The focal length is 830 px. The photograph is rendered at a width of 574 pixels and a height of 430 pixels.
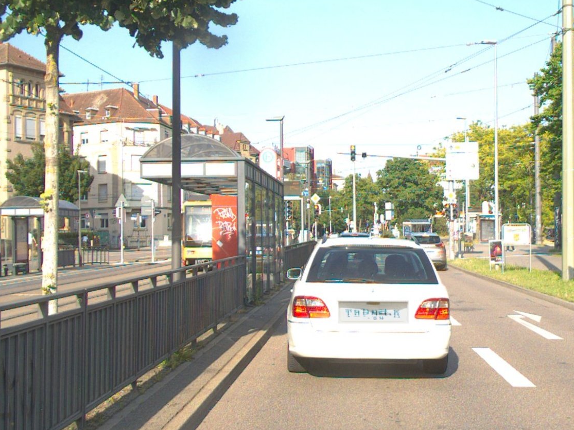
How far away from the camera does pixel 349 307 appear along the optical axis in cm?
806

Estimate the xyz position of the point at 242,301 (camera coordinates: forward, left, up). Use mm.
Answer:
(14192, 749, -1394)

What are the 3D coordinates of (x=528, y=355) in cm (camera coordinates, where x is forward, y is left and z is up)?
(1067, -318, -177)

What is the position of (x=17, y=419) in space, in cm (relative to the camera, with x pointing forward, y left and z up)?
(481, 151, -109)

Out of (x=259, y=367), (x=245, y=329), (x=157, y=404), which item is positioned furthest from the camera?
(x=245, y=329)

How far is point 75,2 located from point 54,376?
281 centimetres

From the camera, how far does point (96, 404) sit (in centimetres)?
626

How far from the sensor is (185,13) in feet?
22.6

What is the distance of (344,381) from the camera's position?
871 centimetres

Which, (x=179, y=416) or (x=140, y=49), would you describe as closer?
(x=179, y=416)

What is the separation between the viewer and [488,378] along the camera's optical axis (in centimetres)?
895

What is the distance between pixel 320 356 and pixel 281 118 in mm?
17090

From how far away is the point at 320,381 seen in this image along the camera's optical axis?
8.70 m

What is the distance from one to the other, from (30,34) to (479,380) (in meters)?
5.42

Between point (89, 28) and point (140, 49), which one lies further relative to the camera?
point (140, 49)

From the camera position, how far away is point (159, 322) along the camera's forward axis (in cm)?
825

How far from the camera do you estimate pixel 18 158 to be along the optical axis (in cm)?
6871

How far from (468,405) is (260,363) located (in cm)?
318

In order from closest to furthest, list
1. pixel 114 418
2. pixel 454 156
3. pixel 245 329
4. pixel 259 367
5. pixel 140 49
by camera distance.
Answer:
pixel 114 418
pixel 140 49
pixel 259 367
pixel 245 329
pixel 454 156

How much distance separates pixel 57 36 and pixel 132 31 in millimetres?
641

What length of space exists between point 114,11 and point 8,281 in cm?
2375

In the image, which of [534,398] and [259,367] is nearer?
[534,398]

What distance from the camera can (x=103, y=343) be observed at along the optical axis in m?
6.39
